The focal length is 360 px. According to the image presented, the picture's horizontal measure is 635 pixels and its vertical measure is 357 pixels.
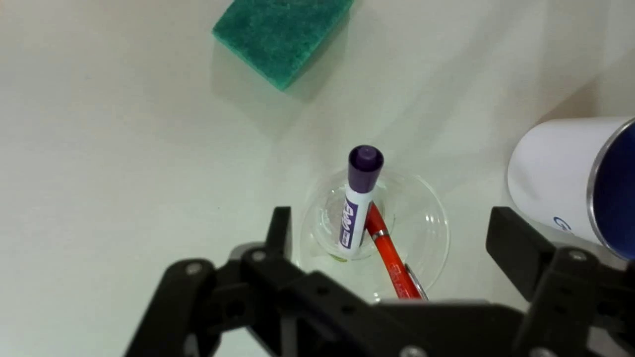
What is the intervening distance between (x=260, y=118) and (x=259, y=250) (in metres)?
0.171

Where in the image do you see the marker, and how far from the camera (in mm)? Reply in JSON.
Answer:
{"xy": [354, 212], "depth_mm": 226}

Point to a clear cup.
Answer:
(421, 217)

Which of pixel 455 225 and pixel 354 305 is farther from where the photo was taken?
pixel 455 225

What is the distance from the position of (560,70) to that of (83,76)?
0.366m

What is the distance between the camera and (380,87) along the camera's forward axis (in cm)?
28.1

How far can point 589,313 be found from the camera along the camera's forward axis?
84 millimetres

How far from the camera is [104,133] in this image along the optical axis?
25.8cm

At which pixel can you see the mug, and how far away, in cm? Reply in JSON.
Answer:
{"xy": [550, 168], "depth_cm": 25.5}

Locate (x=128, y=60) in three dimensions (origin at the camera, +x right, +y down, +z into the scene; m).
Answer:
(-0.134, -0.083, 0.253)

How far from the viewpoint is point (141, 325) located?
8.6cm

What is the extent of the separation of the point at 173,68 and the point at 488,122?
0.811 feet

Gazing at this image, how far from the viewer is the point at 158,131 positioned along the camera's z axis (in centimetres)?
26.3

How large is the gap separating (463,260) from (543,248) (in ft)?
0.646

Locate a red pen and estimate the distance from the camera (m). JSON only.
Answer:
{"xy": [392, 257], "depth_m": 0.240}

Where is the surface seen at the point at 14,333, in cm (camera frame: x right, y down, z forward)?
(-22.5, 11.3, 26.8)

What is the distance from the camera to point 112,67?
0.829ft

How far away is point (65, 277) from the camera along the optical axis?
0.879ft

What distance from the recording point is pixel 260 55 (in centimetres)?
24.5

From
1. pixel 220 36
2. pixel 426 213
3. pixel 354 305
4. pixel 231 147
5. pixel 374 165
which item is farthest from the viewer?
pixel 426 213

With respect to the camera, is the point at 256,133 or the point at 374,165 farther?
the point at 256,133
